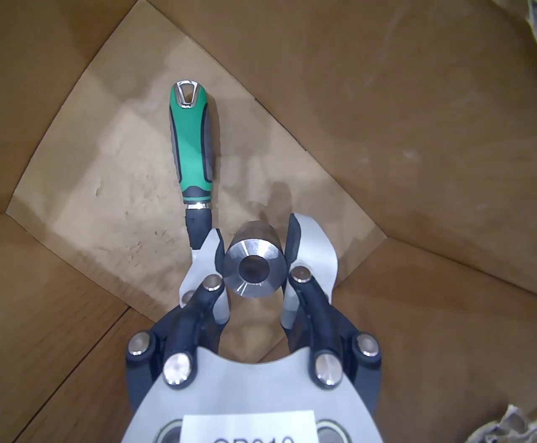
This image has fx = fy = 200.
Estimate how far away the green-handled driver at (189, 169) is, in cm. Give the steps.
Actual size ≈ 2.6 cm
Edge pixels: (176, 171), (212, 167)
Size in pixels = √((212 − 176)² + (171 − 167)²) = 36 px
Distance = focal length × actual size / size in pixels = 200 × 2.6 / 36 = 14.4 cm
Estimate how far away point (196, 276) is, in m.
0.099
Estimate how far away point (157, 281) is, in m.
0.193
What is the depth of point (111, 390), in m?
0.137
